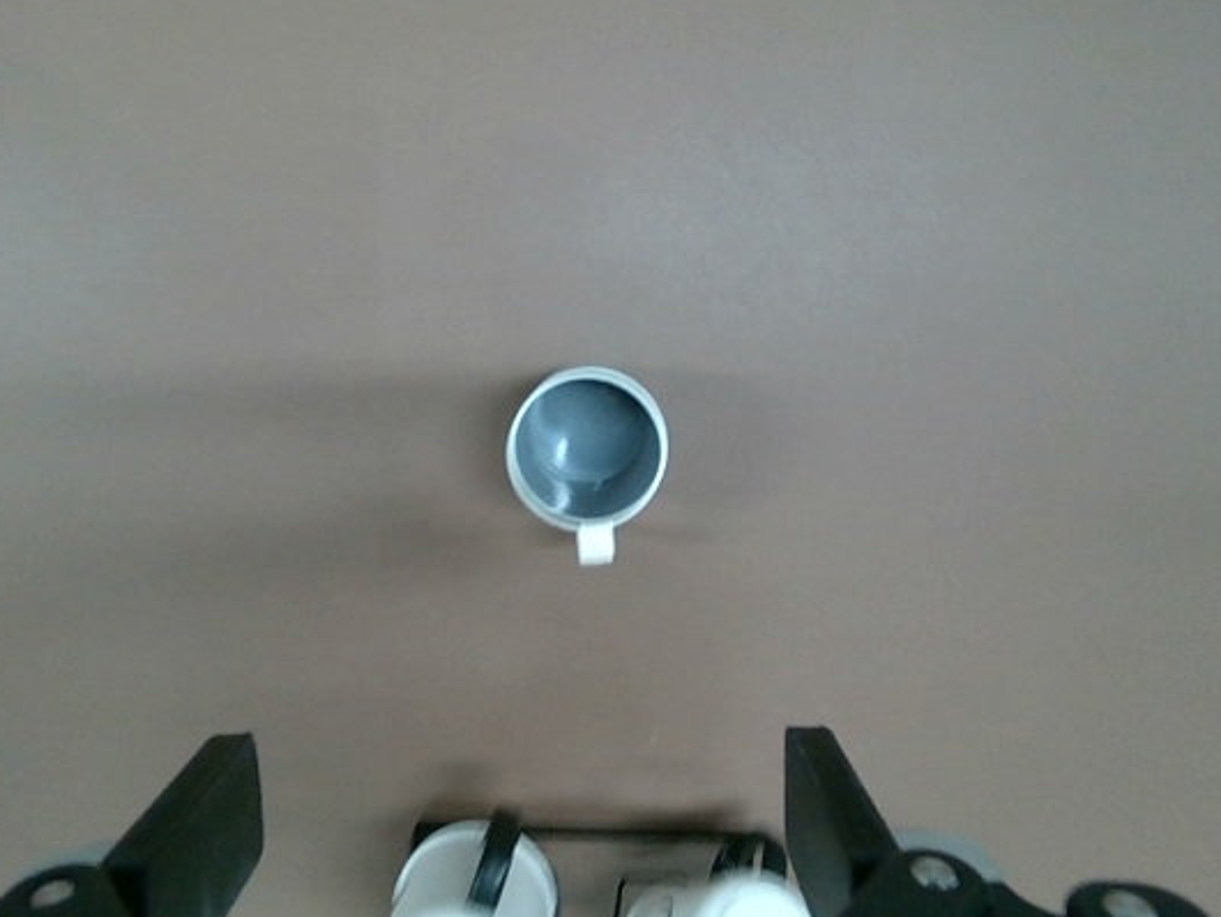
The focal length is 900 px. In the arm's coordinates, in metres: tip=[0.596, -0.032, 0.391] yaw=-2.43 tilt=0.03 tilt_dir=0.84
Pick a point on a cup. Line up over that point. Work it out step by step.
Cup: pixel (588, 438)
Where the gripper would land: (577, 443)
Offset right in the picture ≈ 0.007 m
Offset up in the picture ≈ 0.002 m
Picture right, in the arm's axes = (cos(yaw), sin(yaw)) = (cos(-2.43), sin(-2.43)) = (-0.757, -0.653)
Picture up, in the arm's axes = (-sin(yaw), cos(yaw)) = (0.653, -0.757)
Move = offset right · picture right + offset up · picture up = 0.007 · (-0.757, -0.653) + 0.002 · (0.653, -0.757) = (-0.004, -0.006) m
Goal = tip + move = (0.596, -0.032) + (-0.004, -0.006) = (0.592, -0.038) m
Distance to move = √((-0.004)² + (-0.006)²) = 0.007 m
Lined up before moving (within 0.02 m)? 0.007 < 0.02, so yes
